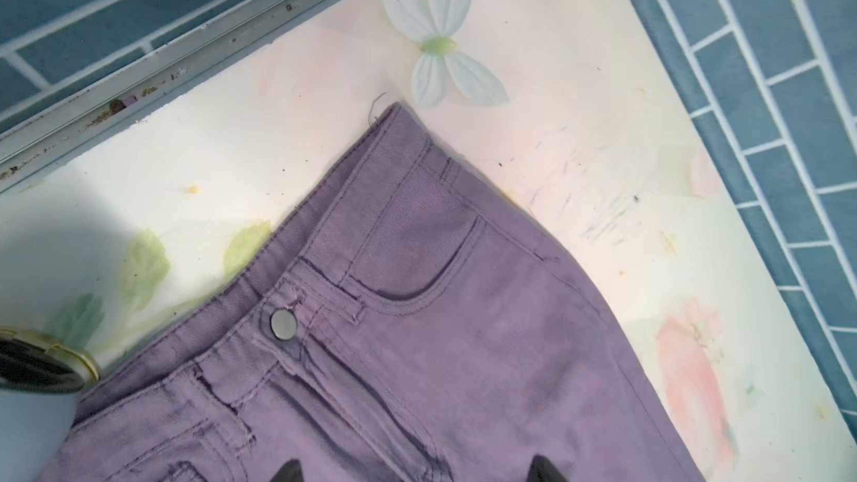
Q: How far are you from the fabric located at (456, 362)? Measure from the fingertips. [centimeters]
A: About 17.6 cm.
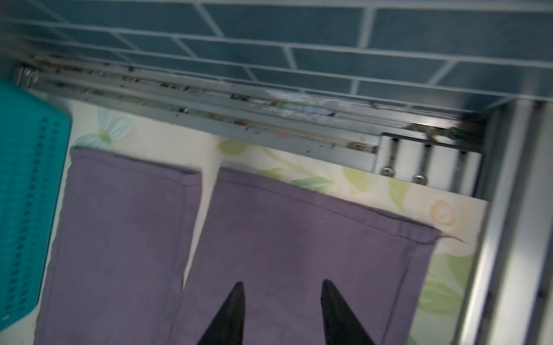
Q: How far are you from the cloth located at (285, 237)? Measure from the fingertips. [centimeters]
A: About 11.2 cm.
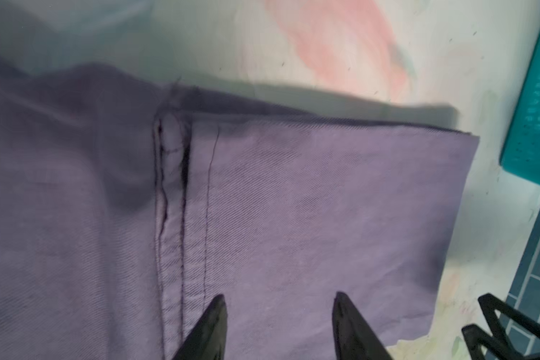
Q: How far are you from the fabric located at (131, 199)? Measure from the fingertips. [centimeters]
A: About 9.0 cm.
